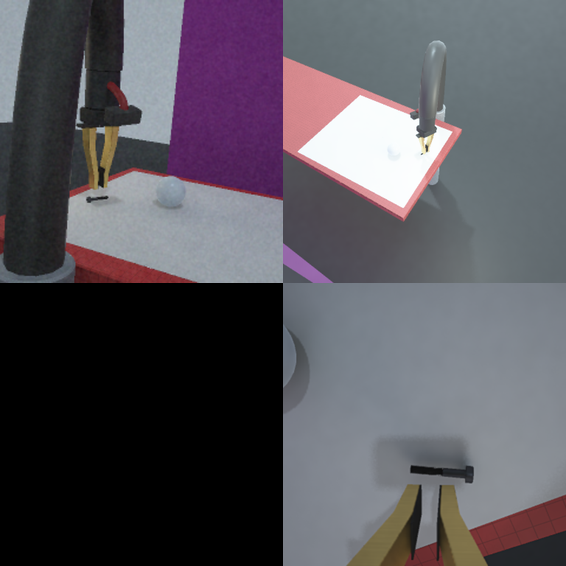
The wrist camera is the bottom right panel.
The bolt near x=445, y=471 appears at a camera distance of 16 cm.
Between the surface at x=306, y=559 and the surface at x=320, y=287, the more distant from the lens is the surface at x=306, y=559.
Measured from the camera, the surface at x=305, y=514 is 19 cm away.
The z-distance from the camera to the surface at x=413, y=490 is 14 cm.
The surface at x=393, y=425 has a depth from the camera of 17 cm.
Taking depth into account, the bolt near x=445, y=471 and the surface at x=393, y=425 are 5 cm apart.
